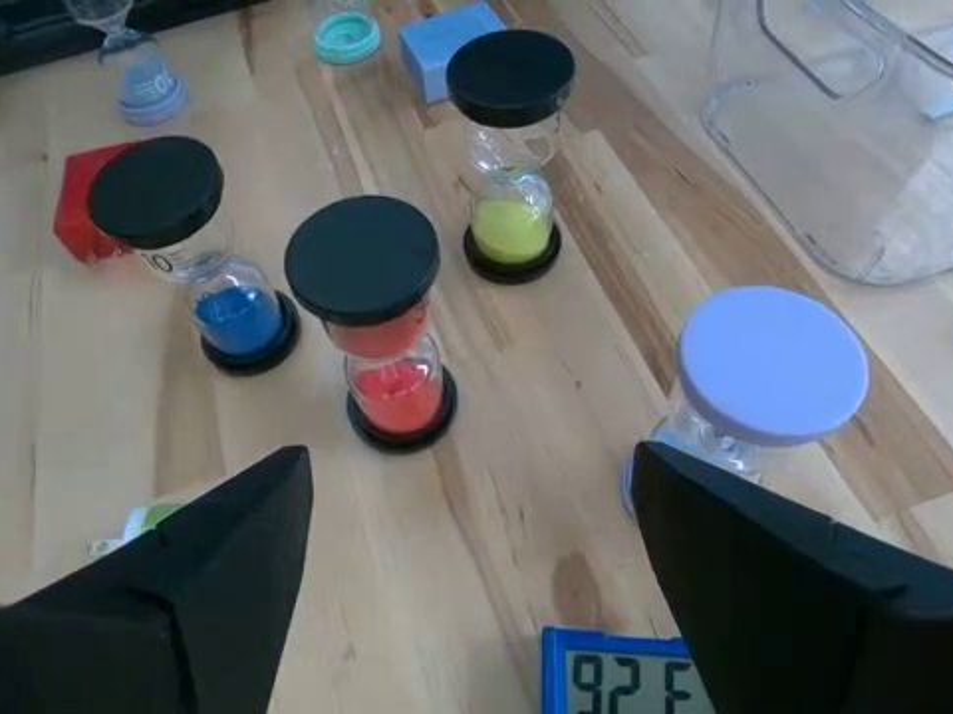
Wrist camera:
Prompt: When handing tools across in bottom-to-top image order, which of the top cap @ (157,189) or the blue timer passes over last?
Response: The top cap.

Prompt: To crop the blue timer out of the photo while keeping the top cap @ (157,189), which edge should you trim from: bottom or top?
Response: Bottom.

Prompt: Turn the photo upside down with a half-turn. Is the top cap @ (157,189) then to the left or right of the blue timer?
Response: Right.

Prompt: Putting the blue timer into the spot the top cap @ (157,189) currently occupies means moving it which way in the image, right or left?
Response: Left.

